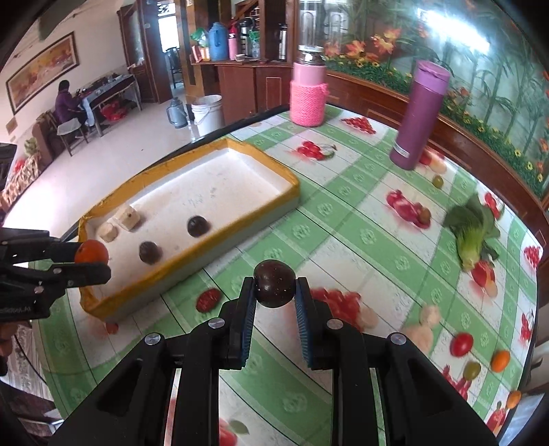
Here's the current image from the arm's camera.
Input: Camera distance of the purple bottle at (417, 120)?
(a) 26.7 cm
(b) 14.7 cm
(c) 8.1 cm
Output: a
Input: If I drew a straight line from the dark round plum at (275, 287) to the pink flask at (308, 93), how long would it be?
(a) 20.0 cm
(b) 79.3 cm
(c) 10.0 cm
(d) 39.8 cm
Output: d
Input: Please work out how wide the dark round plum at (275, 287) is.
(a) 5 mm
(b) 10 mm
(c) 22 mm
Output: c
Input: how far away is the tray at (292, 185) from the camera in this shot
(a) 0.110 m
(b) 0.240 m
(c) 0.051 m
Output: b
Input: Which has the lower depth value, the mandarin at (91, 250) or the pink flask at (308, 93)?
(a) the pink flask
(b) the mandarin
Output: b
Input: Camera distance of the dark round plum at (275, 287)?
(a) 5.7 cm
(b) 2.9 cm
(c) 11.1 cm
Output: c
